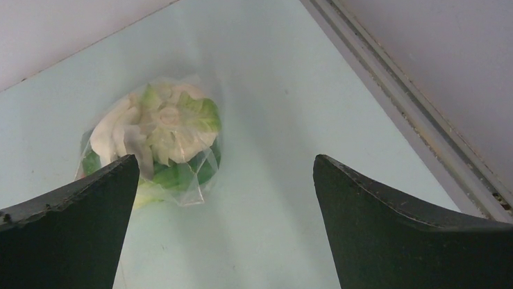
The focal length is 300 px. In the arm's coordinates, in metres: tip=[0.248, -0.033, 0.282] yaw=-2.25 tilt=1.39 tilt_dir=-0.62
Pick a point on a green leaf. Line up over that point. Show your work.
Green leaf: at (200, 108)
Where the gripper would land: (290, 237)
Gap right in the image ≈ -0.093 m
Gap up in the image ≈ 0.155 m
Image right, in the arm's axes = (cos(yaw), sin(yaw)) = (cos(-2.25), sin(-2.25)) = (-0.628, -0.778)
Image up, in the arm's axes = (-sin(yaw), cos(yaw)) = (0.778, -0.628)
Move = gap right · image right + gap up · image up = -0.093 · (-0.628, -0.778) + 0.155 · (0.778, -0.628) = (0.179, -0.025) m
Goal = tip + move = (0.248, -0.033) + (0.179, -0.025) = (0.427, -0.058) m
Length of the move = √(0.179² + (-0.025)²) = 0.181 m
Lined up before moving (within 0.02 m)? 0.181 ≥ 0.02, so no
